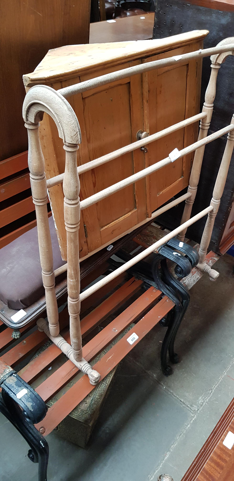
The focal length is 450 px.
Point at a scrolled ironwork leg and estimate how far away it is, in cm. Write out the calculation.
Location: (172, 314)
Edges: (163, 256), (170, 373)
Size in the image = √((170 − 163)² + (373 − 256)²) = 117 px
Real size ≈ 50.8 cm
Depth = focal length × real size / size in the image = 450 × 50.8 / 117 = 195.4 cm
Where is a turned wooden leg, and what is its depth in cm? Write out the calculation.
Location: (72, 245)
Edges: (70, 145), (76, 359)
Size in the image = √((76 − 70)² + (359 − 145)²) = 214 px
Real size ≈ 60.5 cm
Depth = focal length × real size / size in the image = 450 × 60.5 / 214 = 127.2 cm
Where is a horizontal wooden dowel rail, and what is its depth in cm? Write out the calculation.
Location: (127, 148)
Edges: (48, 184), (205, 113)
Size in the image = √((205 − 48)² + (184 − 113)²) = 172 px
Real size ≈ 55.8 cm
Depth = focal length × real size / size in the image = 450 × 55.8 / 172 = 146.0 cm
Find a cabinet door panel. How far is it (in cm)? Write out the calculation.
Location: (168, 113)
Edges: (160, 205), (177, 49)
Size in the image = √((177 − 160)² + (205 − 49)²) = 157 px
Real size ≈ 60.5 cm
Depth = focal length × real size / size in the image = 450 × 60.5 / 157 = 173.4 cm
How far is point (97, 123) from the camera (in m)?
1.430
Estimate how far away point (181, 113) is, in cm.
176.4
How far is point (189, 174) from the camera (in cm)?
198.5
